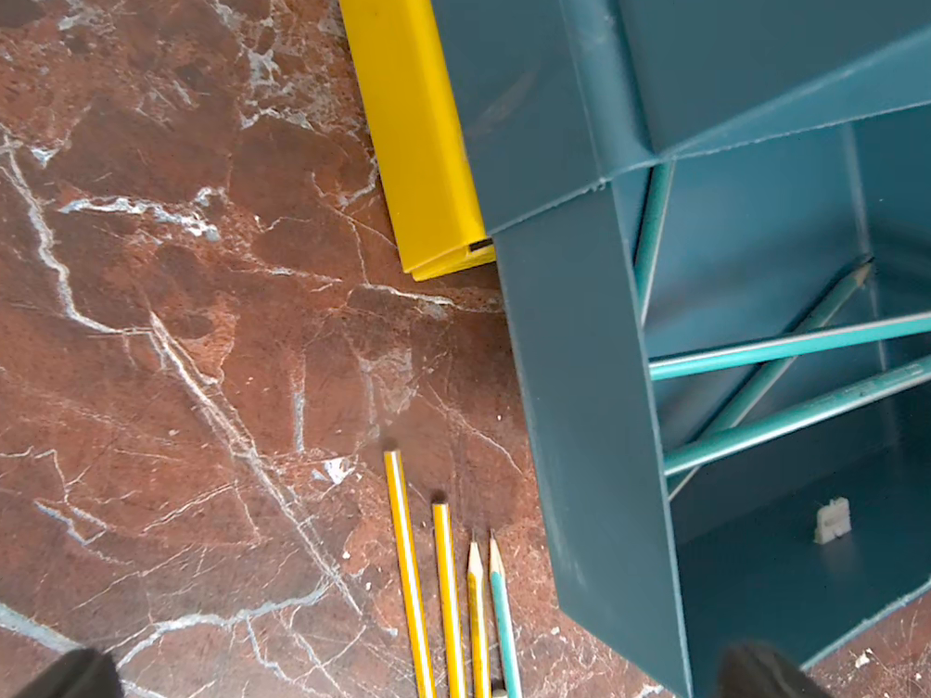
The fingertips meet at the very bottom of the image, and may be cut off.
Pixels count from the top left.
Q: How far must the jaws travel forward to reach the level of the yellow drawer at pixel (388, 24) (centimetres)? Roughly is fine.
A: 18
